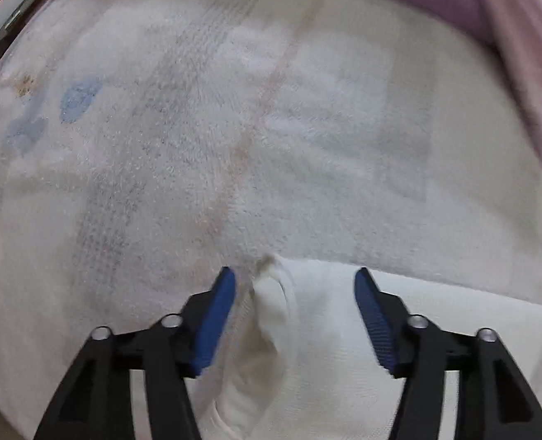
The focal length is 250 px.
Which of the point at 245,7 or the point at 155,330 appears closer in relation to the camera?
the point at 155,330

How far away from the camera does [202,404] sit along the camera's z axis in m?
0.153

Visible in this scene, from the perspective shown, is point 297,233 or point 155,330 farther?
point 297,233

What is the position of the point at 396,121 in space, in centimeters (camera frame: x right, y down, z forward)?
(10.9, -8.7, 19.0)

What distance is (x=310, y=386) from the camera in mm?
147

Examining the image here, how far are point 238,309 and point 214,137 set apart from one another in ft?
0.425

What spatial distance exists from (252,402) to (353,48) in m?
0.316

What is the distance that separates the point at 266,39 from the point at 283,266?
0.206 metres

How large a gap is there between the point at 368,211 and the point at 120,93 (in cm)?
24.9

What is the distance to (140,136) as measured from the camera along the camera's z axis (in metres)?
0.189

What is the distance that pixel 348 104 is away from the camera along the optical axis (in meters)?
0.192

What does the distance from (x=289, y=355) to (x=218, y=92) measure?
210mm

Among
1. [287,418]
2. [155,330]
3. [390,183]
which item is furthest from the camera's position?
[390,183]

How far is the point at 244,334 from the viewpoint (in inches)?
6.30

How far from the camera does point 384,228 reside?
0.170 metres

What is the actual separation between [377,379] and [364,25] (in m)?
0.338

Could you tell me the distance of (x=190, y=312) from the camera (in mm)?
90

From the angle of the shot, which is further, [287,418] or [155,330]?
[287,418]

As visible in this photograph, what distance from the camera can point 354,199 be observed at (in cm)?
17.4

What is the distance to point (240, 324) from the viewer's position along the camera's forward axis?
162mm

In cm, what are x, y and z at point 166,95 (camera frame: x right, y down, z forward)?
(-9.6, -10.9, 19.2)

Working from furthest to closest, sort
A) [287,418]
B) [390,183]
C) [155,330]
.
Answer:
[390,183] > [287,418] > [155,330]

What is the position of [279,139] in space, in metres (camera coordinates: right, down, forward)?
(0.006, -0.062, 0.187)
